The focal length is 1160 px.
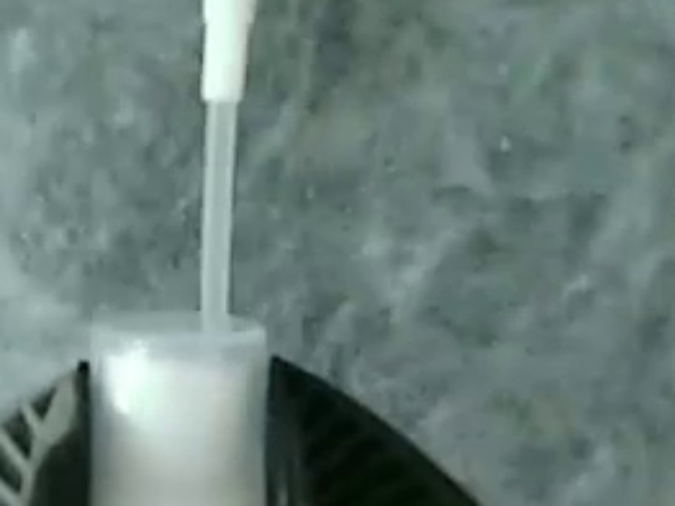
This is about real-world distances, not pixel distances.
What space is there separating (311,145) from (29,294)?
3.5 cm

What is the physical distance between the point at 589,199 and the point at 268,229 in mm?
35

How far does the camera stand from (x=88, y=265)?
0.413ft

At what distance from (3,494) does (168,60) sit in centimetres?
4.7

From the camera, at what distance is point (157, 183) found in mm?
124

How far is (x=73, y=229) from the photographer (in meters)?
0.125

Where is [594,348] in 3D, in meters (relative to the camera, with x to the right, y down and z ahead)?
(0.029, 0.011, 0.132)

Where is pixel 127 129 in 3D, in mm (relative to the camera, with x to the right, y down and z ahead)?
(-22, -13, 122)

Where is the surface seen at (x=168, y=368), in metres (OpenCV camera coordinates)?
(-0.017, 0.012, 0.115)

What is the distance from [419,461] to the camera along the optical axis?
11.2 cm

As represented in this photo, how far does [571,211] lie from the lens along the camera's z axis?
5.01 inches

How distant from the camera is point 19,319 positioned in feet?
0.418

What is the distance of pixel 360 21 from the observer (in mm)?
121

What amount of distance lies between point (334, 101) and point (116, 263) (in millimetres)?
30

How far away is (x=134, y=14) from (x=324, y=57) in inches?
0.80

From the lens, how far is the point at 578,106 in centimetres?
12.4

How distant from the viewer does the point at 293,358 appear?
0.427 feet

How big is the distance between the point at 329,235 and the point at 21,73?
0.037 meters
